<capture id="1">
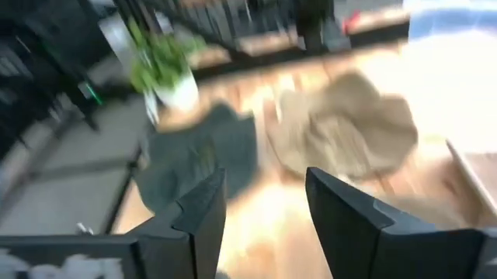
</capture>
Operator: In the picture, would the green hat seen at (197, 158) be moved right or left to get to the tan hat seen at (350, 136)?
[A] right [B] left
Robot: A
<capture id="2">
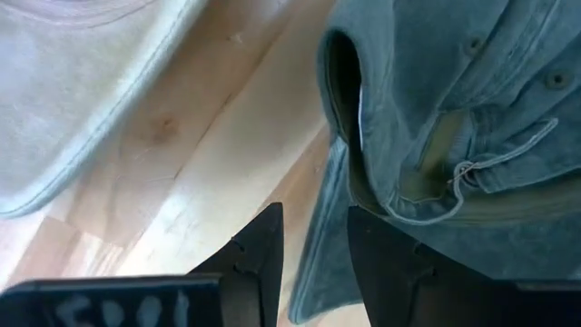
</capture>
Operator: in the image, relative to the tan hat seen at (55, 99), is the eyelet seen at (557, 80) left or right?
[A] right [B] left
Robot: A
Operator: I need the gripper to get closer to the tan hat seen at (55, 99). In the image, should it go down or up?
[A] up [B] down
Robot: A
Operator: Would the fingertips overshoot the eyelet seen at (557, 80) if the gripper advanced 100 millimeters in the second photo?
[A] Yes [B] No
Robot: A
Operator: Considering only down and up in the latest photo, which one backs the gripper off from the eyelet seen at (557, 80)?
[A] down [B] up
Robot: A
